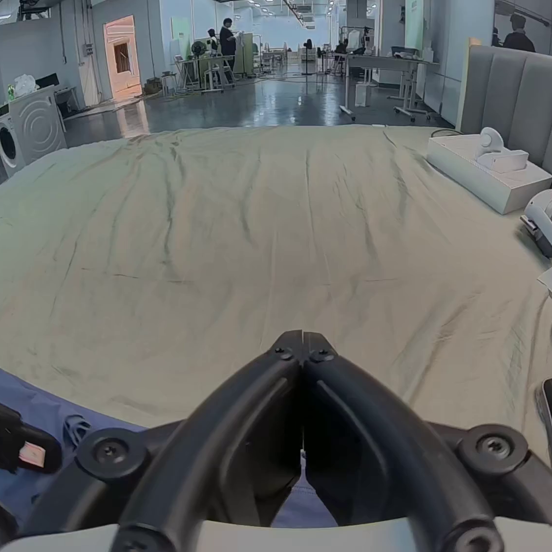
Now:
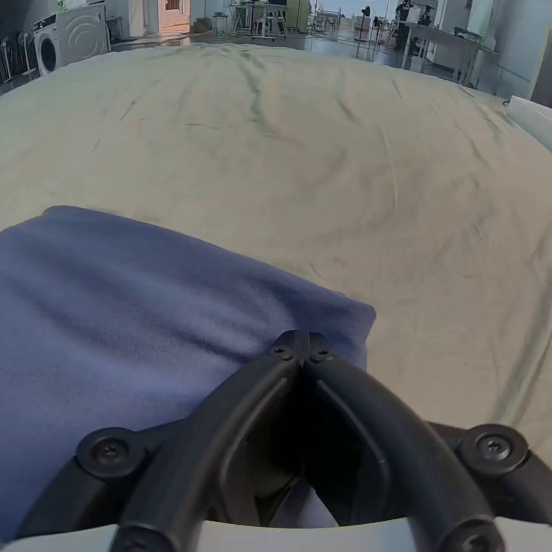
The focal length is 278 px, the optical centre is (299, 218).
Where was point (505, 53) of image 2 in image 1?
[444, 61]
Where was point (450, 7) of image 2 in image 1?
[386, 25]
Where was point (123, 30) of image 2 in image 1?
[78, 100]
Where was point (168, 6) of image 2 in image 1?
[119, 68]
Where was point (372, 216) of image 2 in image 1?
[240, 358]
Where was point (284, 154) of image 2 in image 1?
[182, 302]
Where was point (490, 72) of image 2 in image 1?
[433, 82]
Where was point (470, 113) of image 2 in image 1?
[381, 175]
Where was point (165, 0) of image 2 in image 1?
[115, 63]
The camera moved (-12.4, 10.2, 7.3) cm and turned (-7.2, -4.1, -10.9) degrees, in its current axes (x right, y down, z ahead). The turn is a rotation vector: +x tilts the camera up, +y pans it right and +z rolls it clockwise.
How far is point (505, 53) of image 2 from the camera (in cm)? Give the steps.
Match in image 1: (444, 61)
Lens distortion: too large to triangulate
Estimated depth: about 243.3 cm
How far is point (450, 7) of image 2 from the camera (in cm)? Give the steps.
Match in image 1: (386, 25)
Lens distortion: too large to triangulate
Estimated depth: about 387.2 cm
